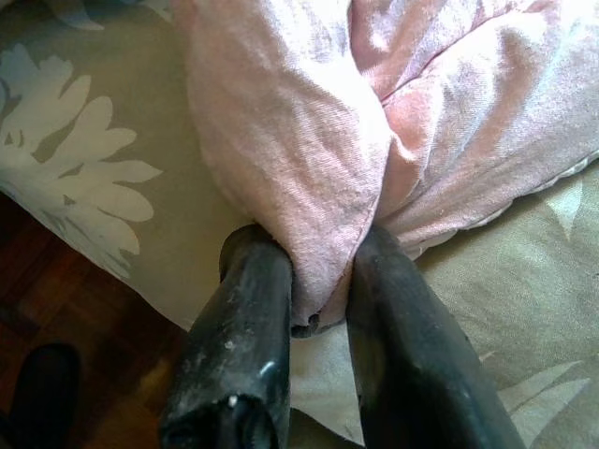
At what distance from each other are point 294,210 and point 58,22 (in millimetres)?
104

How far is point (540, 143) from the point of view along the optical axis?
9.4 cm

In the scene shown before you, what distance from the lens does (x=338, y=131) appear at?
74mm

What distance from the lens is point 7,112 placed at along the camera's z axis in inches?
4.92

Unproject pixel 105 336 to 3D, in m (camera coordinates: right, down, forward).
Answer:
(-0.268, 0.162, 0.524)

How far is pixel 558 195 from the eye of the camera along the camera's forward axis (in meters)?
0.099

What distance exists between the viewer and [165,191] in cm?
11.1

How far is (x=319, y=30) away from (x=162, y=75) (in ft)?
0.174

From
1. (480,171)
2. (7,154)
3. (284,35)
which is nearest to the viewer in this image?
(284,35)

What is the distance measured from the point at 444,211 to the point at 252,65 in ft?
0.206

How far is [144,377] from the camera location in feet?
1.682

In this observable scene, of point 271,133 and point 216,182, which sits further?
point 216,182

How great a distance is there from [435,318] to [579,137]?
0.072 m

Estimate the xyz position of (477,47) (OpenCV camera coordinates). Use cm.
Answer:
(4.3, -4.1, 8.7)

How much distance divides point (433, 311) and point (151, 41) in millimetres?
101

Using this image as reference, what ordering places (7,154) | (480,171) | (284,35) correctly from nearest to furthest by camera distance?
(284,35)
(480,171)
(7,154)

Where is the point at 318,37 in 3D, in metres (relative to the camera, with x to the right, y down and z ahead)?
(0.004, -0.035, 0.071)

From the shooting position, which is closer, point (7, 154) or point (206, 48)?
point (206, 48)

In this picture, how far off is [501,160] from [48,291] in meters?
0.623

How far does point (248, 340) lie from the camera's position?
0.182 ft

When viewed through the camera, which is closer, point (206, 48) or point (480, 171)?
point (206, 48)

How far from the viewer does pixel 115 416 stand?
50.4 centimetres

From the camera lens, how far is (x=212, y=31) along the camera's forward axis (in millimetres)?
70
